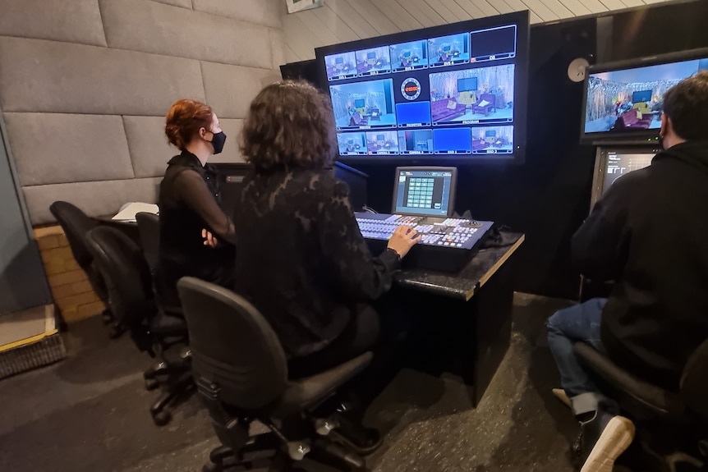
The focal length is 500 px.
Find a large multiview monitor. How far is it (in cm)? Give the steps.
Pixel: (433, 92)
Edge pixels: (333, 103), (525, 82)
Apparent span = √((525 − 333)² + (103 − 82)²) = 193 px
True span ≈ 85.7 cm
Depth = focal length × true span / apparent span = 500 × 85.7 / 193 = 222.0 cm
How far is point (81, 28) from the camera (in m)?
2.87
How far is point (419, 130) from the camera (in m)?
2.33
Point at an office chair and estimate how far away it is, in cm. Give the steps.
Pixel: (140, 313)
Edge pixels: (104, 226), (170, 417)
Apparent span = √((170 − 104)² + (417 − 226)²) = 202 px
True span ≈ 85.0 cm
Depth = focal length × true span / apparent span = 500 × 85.0 / 202 = 210.4 cm
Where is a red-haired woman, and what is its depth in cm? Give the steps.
Pixel: (193, 199)
Edge pixels: (188, 99), (196, 277)
Apparent span = √((196 − 188)² + (277 − 99)²) = 178 px
True span ≈ 74.2 cm
Depth = focal length × true span / apparent span = 500 × 74.2 / 178 = 208.4 cm
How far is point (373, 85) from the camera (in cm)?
238.5
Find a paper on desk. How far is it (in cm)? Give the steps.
Pixel: (135, 210)
Edge pixels: (112, 217), (158, 207)
Apparent span = √((158 − 112)² + (217 − 207)²) = 47 px
True span ≈ 27.8 cm
Depth = focal length × true span / apparent span = 500 × 27.8 / 47 = 295.7 cm
